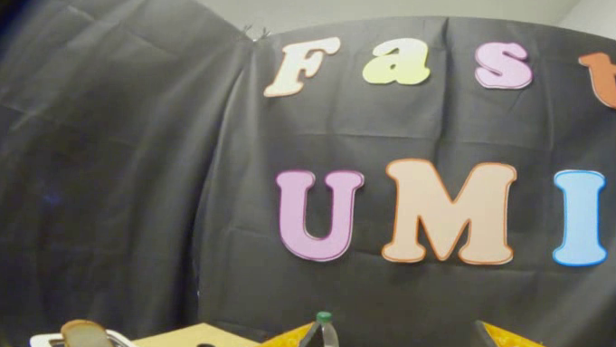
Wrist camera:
Who's farther from the camera here, the spot at (436, 324) or the spot at (283, 107)? Format: JSON -> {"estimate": "spot at (283, 107)"}
Could you check if the spot at (212, 178) is closer to the camera than 300 centimeters? Format: JSON -> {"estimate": true}
Roughly how far is the spot at (436, 324) from the spot at (611, 332) in the actual scene in centimeters? Format: JSON -> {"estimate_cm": 53.9}
Is the spot at (535, 116) or the spot at (279, 159) the nearer one? Format: JSON -> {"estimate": "spot at (535, 116)"}
